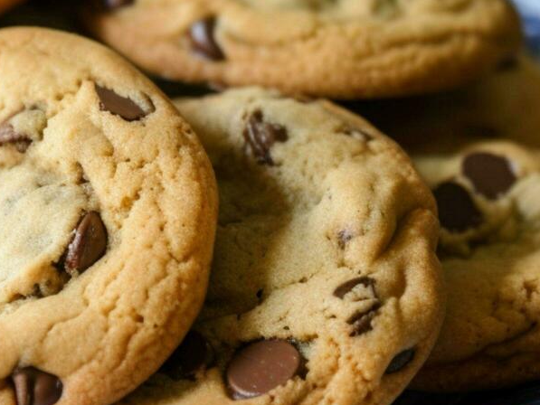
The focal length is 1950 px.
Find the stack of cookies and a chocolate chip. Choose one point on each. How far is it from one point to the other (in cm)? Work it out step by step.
Stack of cookies: at (90, 172), depth ≈ 30.5 cm
Chocolate chip: at (262, 367), depth ≈ 28.9 cm
Offset in the image plane ≈ 3.9 cm
Depth offset = 30.5 - 28.9 = 1.6 cm
Total distance = √(offset in the image plane² + depth offset²) = √(3.9² + 1.6²) = 4.2 cm
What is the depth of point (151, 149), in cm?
30.2
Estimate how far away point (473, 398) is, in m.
0.31
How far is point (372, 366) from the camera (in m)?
0.28
